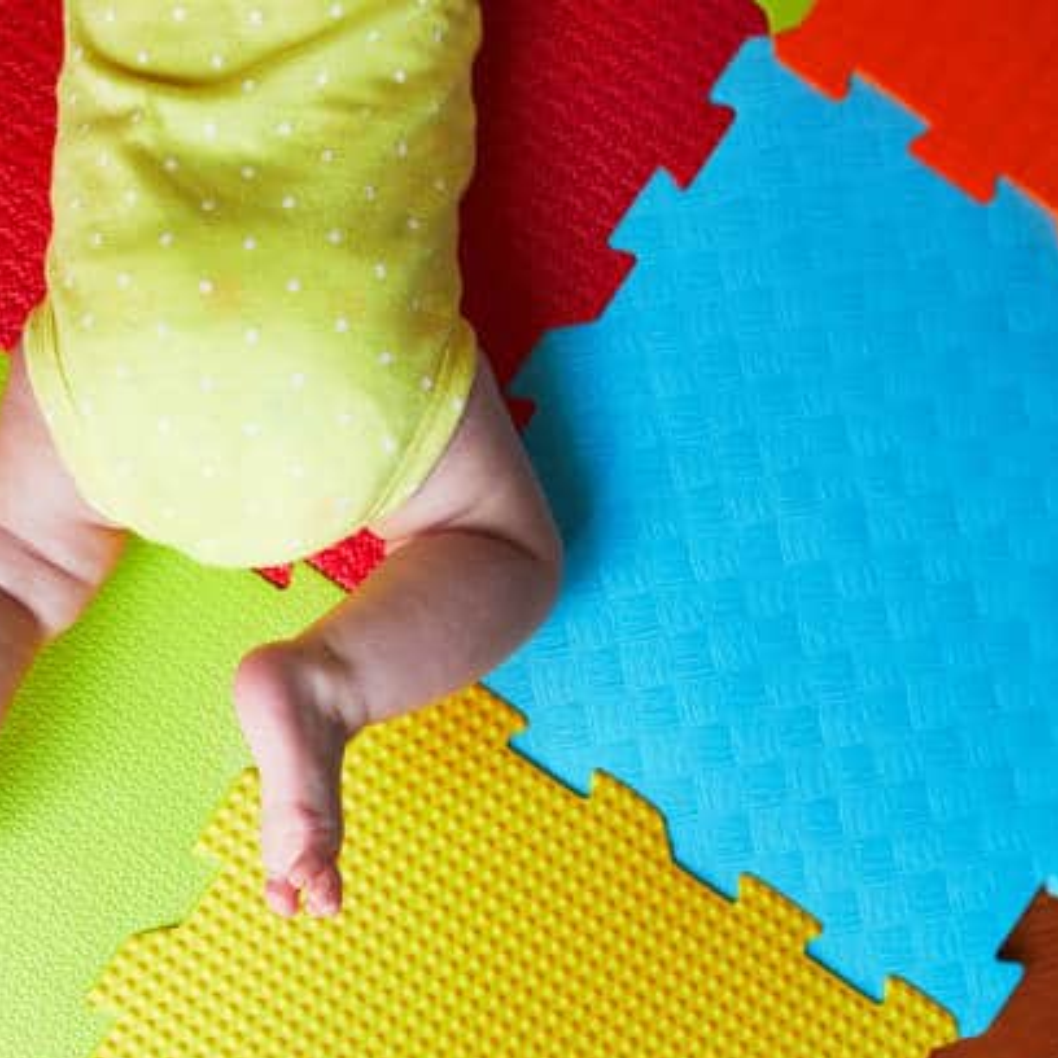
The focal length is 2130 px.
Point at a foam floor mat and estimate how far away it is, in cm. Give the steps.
Position in the image: (849, 540)
Opposite edges: (763, 42), (965, 1030)
Size in the image = sqrt((965 - 763)**2 + (1030 - 42)**2) = 1008 px
True size ~ 41.0 cm
Distance = focal length * true size / size in the image = 2130 * 41.0 / 1008 = 86.6 cm
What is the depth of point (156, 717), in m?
0.856
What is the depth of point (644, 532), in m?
0.865
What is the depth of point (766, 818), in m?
0.861
